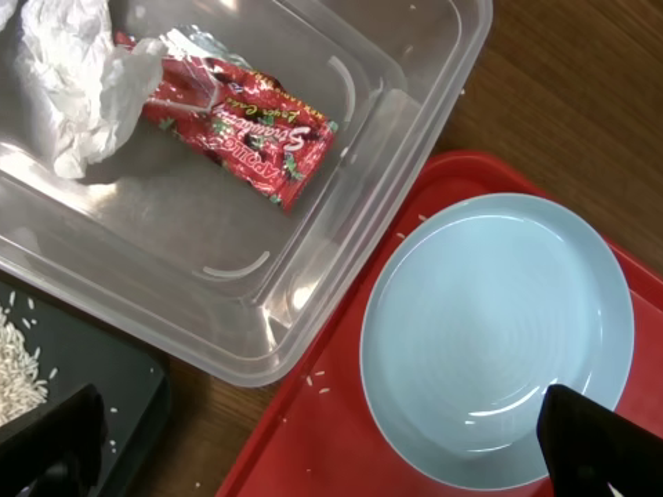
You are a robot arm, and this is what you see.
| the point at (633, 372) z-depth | 31.8cm. |
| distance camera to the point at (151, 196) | 24.9cm. |
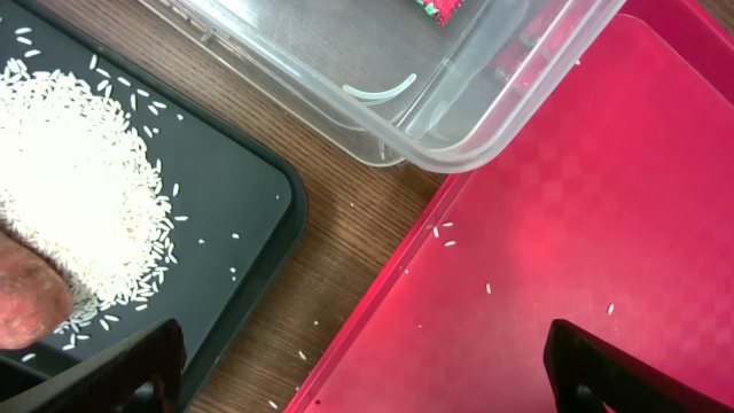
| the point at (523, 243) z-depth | 21.9cm. |
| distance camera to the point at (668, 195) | 22.5cm. |
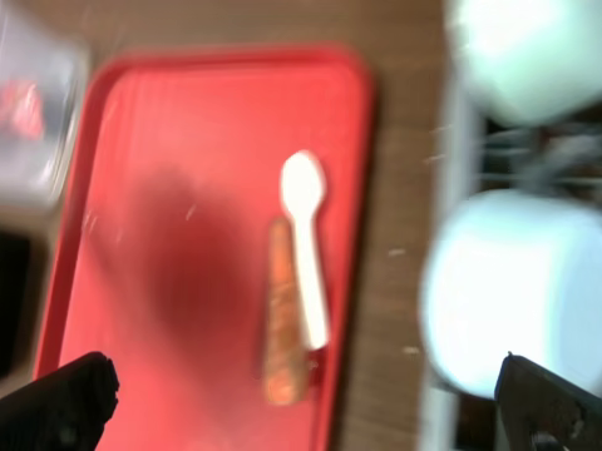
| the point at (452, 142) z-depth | 22.4cm. |
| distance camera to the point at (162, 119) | 40.6cm. |
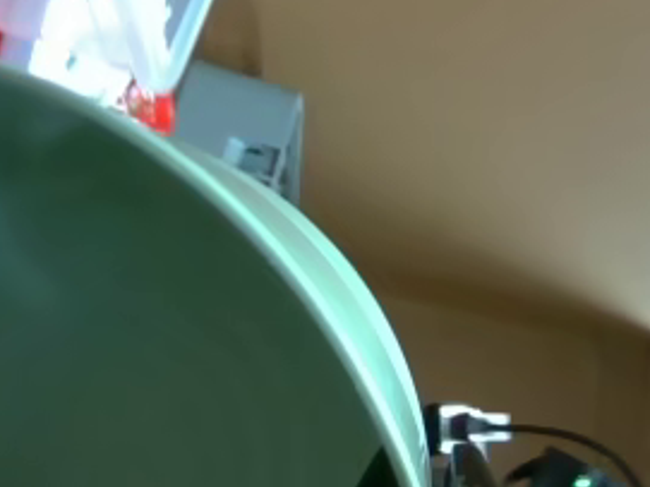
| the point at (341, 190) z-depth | 99.1cm. |
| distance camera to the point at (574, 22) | 63.1cm. |
